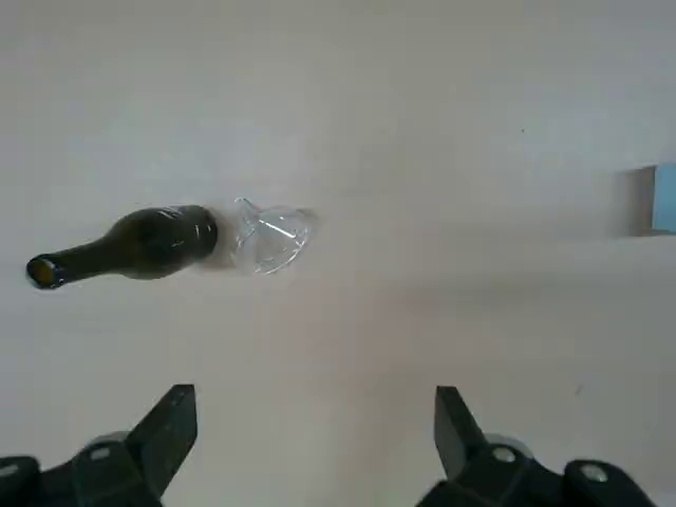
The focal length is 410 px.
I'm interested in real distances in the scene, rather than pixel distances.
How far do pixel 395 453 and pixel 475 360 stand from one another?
198mm

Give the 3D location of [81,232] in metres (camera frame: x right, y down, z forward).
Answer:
(-0.393, -0.040, 0.619)

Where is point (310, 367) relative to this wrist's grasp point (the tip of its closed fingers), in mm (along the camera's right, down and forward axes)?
(-38, 117, 481)

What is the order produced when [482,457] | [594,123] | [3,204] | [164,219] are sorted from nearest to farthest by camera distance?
[482,457]
[164,219]
[594,123]
[3,204]

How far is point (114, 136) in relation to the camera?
1.950ft

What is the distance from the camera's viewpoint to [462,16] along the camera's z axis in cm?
54.8

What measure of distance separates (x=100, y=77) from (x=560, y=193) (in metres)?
0.677

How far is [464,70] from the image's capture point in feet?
1.833

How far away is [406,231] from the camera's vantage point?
59.7 centimetres

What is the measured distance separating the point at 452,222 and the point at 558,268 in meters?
0.170

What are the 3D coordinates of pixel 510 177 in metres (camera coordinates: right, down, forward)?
(0.242, -0.115, 0.578)

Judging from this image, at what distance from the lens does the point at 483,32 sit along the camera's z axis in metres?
0.550

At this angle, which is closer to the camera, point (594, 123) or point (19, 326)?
point (594, 123)

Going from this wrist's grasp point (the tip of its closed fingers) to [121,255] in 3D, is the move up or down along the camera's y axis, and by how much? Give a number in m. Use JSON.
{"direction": "up", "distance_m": 0.055}

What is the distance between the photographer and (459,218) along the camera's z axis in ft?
1.938

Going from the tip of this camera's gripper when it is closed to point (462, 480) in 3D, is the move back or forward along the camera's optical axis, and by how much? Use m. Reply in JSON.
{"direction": "back", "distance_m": 0.069}

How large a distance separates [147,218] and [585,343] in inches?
24.79

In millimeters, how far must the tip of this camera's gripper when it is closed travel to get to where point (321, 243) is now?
456

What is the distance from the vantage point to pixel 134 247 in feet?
1.388

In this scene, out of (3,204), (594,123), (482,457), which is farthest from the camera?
(3,204)

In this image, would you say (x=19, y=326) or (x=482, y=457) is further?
(x=19, y=326)

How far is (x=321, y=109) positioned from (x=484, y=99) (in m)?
0.226

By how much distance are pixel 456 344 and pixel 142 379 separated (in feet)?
1.640

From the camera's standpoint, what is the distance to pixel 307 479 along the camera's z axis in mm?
668

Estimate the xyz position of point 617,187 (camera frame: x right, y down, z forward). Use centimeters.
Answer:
(39.2, -10.2, 57.4)

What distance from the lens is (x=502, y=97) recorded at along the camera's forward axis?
562mm

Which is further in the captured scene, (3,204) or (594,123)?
(3,204)
